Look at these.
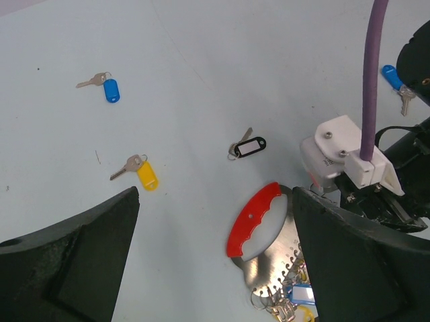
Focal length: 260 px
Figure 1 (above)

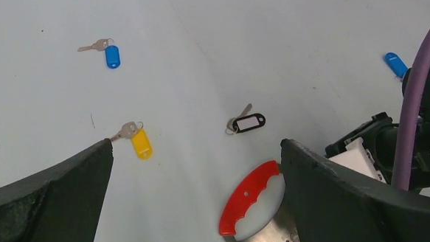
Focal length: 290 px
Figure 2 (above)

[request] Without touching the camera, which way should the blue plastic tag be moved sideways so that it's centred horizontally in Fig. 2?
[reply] right
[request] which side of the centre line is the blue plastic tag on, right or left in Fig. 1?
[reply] left
